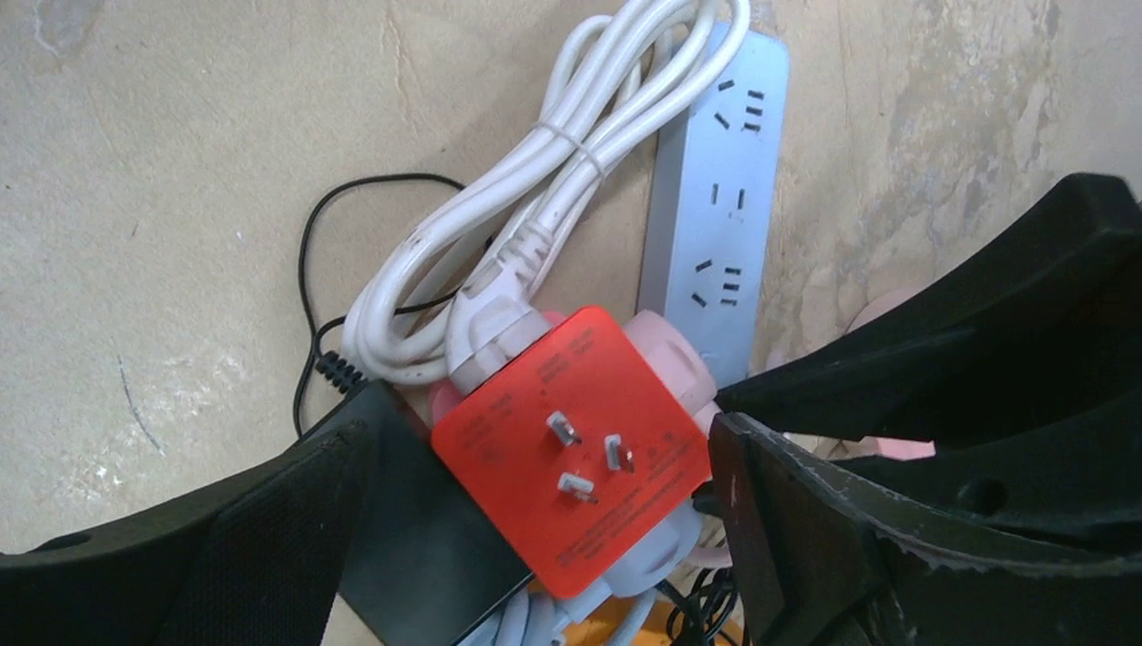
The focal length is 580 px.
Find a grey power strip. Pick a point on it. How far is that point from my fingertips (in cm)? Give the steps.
Where the fingertips would meet: pixel (548, 423), depth: about 14.8 cm
Grey power strip: pixel (715, 167), depth: about 22.5 cm
Ahead = object depth - fingertip depth = 22.5 - 14.8 = 7.7 cm
Right of the fingertips: about 6.1 cm
Down from the fingertips: about -8.7 cm
Total distance = sqrt(ahead^2 + right^2 + down^2) = sqrt(7.7^2 + 6.1^2 + (-8.7)^2) = 13.1 cm
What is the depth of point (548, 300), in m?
0.233
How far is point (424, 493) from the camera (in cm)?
15.8
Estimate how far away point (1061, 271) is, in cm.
13.2
